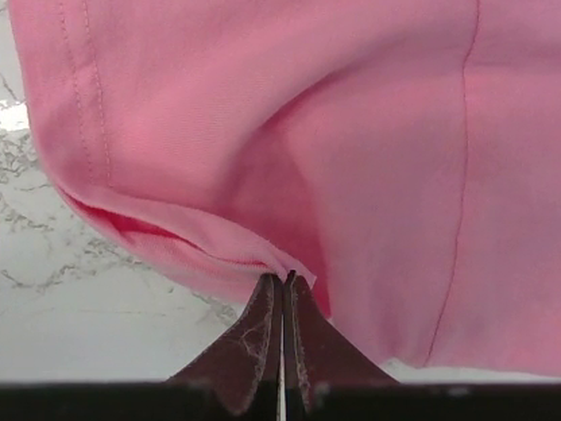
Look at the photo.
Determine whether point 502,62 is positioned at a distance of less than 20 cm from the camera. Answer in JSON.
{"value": true}
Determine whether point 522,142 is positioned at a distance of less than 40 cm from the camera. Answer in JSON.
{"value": true}
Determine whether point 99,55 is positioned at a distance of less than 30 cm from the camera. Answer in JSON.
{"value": true}
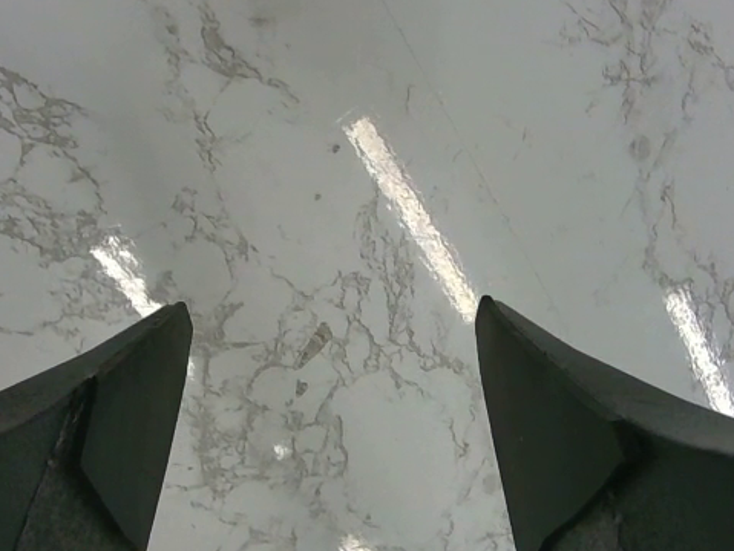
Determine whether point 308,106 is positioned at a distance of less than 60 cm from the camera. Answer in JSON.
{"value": true}
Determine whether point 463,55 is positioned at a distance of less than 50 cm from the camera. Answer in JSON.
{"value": true}
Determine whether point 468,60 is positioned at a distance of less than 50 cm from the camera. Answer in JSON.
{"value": true}
